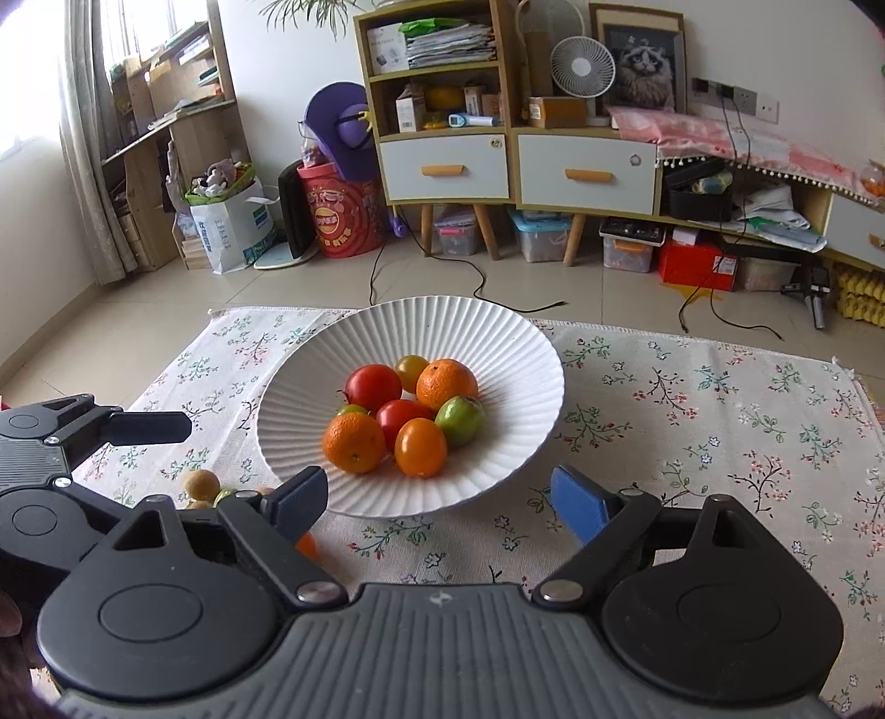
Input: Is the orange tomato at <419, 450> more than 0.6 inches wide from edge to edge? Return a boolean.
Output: true
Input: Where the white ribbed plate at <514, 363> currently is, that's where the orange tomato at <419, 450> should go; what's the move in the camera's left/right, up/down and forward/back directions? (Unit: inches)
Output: right: 2.5, then up: 1.9, then forward: 2.5
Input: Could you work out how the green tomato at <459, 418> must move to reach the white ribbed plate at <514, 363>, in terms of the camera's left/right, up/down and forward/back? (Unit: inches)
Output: right: 1.6, then up: 1.3, then forward: 1.9
